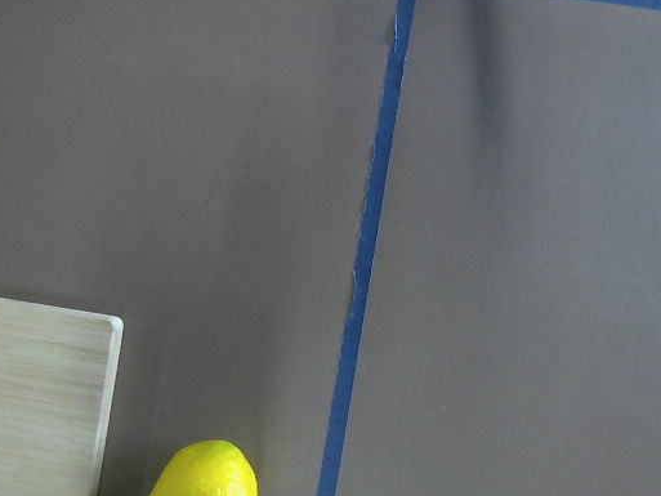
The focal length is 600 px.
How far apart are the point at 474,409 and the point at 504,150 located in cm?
14.8

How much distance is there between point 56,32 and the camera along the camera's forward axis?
0.344 metres

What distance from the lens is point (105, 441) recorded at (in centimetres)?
33.9

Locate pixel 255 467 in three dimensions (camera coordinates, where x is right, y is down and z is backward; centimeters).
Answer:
(-4.3, 12.4, -34.2)

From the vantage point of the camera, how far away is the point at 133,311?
343 mm

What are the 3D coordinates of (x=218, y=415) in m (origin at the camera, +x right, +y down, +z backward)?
(-0.064, 0.096, -0.342)

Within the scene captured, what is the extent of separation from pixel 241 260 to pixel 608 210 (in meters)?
0.212

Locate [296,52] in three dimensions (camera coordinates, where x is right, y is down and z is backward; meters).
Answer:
(-0.020, -0.114, -0.344)

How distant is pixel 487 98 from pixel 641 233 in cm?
11.6

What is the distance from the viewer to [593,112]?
0.343 meters

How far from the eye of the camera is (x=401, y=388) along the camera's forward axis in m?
0.342

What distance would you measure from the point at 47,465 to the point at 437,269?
9.62 inches

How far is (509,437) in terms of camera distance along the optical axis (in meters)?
0.342

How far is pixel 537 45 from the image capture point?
0.344m

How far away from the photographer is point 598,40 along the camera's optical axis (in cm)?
34.4

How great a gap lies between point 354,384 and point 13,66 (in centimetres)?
27.4

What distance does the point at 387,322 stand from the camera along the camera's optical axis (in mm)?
343
